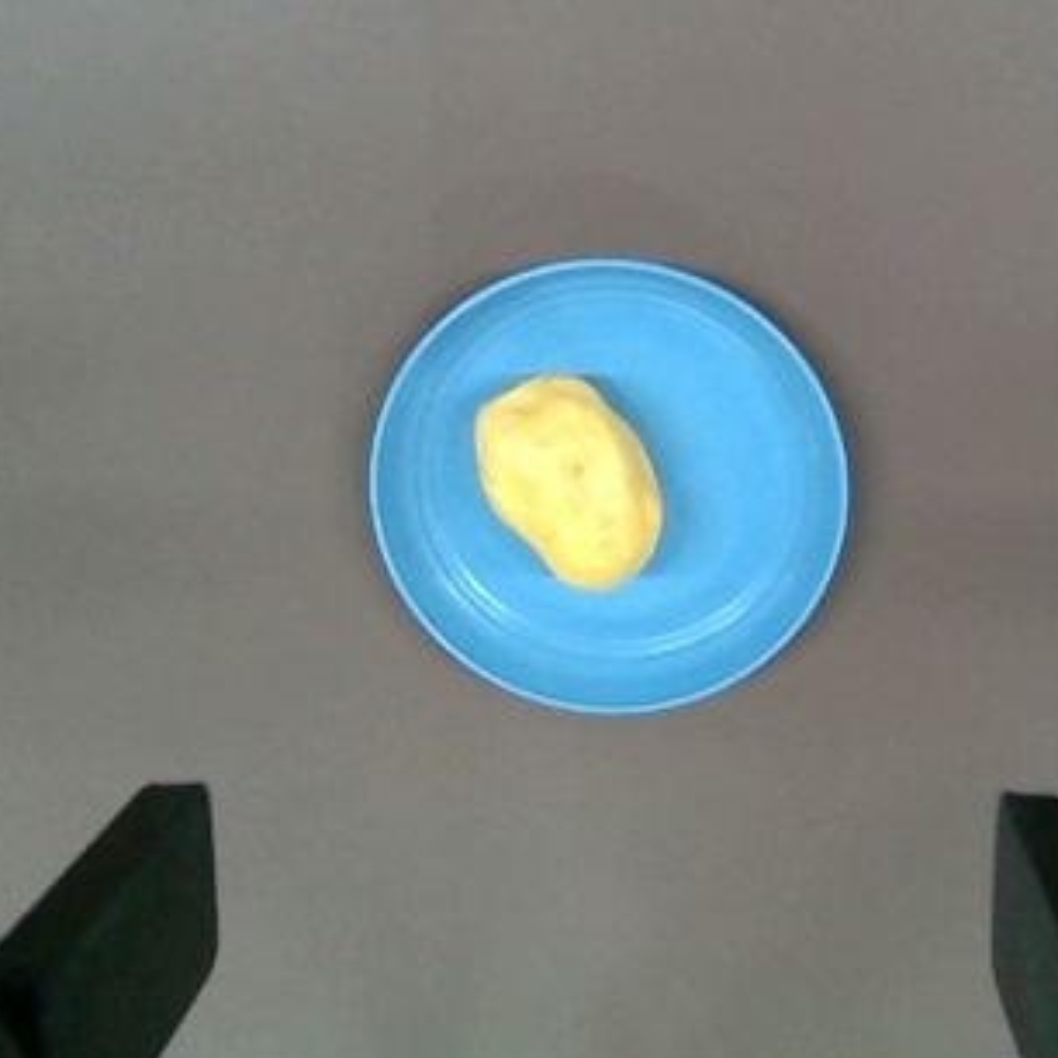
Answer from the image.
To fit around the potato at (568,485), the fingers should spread 0.061m.
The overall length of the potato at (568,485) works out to 0.087m.
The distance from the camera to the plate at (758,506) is 0.568m.
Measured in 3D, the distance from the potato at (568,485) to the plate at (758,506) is 0.092m.
